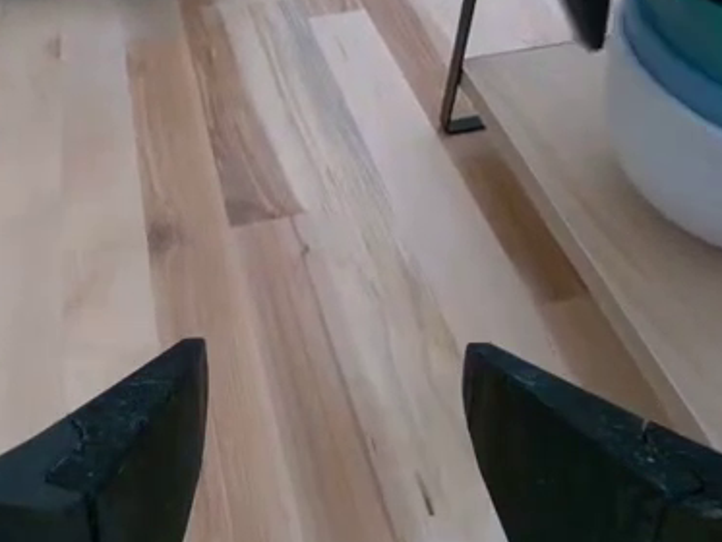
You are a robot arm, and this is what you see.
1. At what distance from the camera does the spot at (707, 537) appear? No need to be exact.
0.06 m
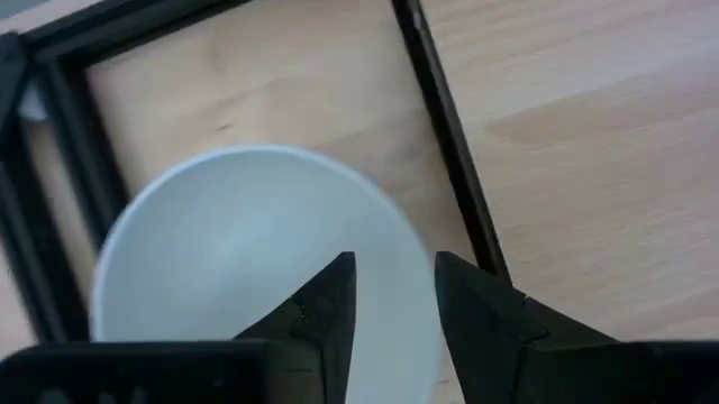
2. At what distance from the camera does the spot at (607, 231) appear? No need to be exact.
0.20 m
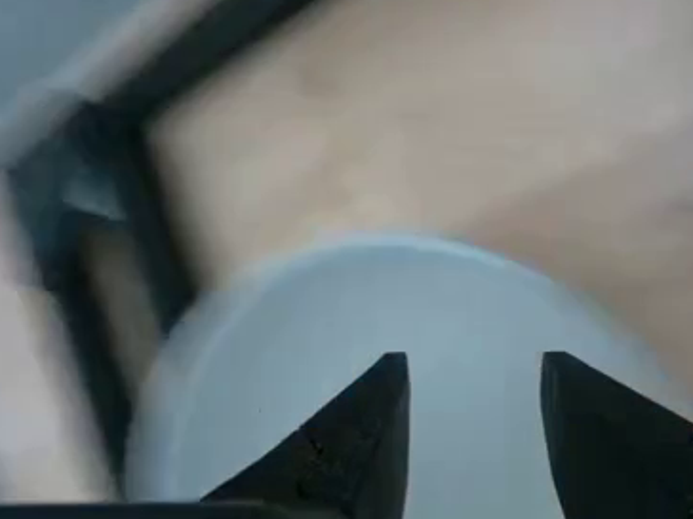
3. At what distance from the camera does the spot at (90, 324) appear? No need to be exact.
0.30 m
